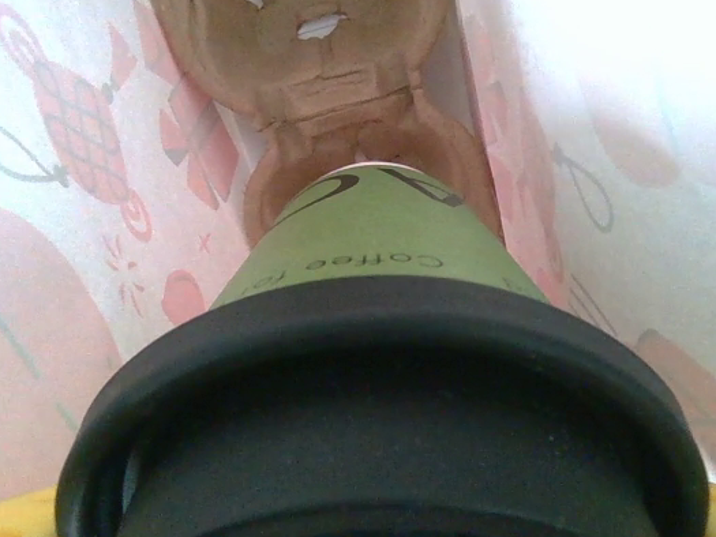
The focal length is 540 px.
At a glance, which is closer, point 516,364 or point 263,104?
point 516,364

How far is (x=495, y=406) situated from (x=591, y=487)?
0.042 ft

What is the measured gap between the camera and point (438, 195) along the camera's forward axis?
115 mm

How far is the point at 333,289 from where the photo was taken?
0.198 feet

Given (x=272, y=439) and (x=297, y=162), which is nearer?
(x=272, y=439)

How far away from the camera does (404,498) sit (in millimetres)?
47

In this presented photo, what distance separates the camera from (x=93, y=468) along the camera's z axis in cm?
6.3

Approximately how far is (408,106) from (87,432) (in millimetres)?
177

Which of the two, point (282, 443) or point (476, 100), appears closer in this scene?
point (282, 443)

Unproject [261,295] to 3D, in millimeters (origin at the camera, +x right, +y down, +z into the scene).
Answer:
(-11, 3, 63)

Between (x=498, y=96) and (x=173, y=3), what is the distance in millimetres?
122

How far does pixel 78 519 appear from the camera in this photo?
67 mm

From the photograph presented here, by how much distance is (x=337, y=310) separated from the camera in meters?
0.057

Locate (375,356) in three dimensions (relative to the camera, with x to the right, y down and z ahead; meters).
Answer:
(0.002, 0.010, 0.060)

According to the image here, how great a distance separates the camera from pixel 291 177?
8.60 inches

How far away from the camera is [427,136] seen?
0.211m

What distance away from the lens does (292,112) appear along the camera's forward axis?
0.212 m

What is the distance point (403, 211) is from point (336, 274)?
0.098 ft

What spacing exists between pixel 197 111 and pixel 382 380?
19.0 centimetres

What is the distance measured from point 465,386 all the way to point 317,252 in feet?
0.108

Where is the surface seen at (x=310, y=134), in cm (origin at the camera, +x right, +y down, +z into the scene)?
(-1.9, -5.3, 21.6)
